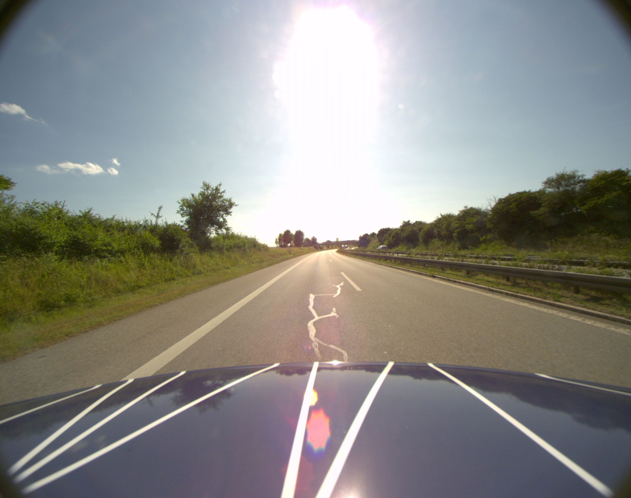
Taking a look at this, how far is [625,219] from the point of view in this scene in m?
17.7

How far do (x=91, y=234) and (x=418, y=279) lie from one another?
15.8 m

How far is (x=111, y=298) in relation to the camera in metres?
8.98

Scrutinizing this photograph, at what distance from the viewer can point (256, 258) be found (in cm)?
3197

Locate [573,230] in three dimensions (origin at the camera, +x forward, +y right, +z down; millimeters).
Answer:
(22381, 25949, -2080)

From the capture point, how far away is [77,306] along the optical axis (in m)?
7.69

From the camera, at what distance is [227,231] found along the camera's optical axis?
83.4ft

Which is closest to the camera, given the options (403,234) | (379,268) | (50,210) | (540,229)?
(50,210)

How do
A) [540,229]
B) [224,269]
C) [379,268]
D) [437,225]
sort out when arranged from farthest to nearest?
[437,225], [540,229], [224,269], [379,268]

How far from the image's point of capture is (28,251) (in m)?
8.01

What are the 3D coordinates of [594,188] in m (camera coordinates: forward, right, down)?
(19.82, 24.86, -5.63)

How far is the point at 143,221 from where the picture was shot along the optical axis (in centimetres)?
1571

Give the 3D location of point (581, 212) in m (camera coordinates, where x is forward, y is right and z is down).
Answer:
(20.25, 24.19, -3.55)

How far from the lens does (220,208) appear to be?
24.8 metres

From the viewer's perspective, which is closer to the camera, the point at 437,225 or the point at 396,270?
the point at 396,270

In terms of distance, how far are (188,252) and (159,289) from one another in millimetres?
6073

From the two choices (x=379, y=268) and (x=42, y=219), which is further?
(x=379, y=268)

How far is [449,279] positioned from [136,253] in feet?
54.6

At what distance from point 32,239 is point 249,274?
9.14 meters

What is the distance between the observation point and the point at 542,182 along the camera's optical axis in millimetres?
24884

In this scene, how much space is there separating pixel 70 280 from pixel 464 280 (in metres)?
15.5

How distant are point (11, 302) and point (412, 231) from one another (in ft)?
207

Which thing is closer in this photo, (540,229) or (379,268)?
(379,268)
